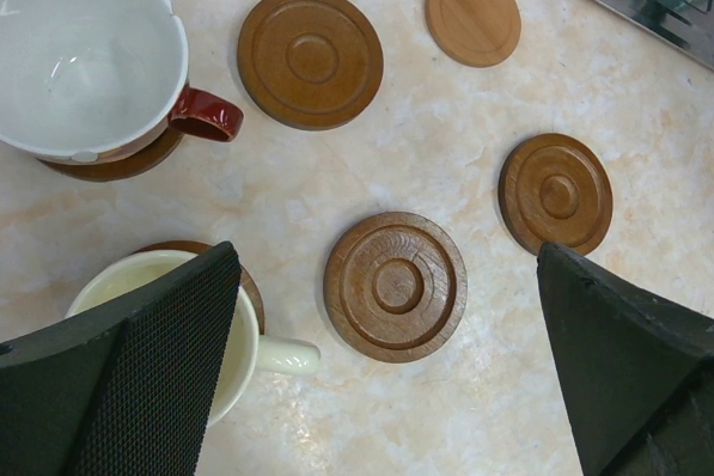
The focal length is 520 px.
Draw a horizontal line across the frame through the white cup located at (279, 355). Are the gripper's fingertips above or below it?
above
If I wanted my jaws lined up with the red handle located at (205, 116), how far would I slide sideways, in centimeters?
left by 10.1 centimeters
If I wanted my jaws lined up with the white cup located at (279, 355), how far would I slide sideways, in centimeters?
left by 5.8 centimeters
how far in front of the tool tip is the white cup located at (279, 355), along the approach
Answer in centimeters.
approximately 2.8 centimeters
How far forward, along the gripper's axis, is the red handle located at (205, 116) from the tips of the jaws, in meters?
approximately 0.132 meters
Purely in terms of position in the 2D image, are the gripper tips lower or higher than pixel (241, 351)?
higher
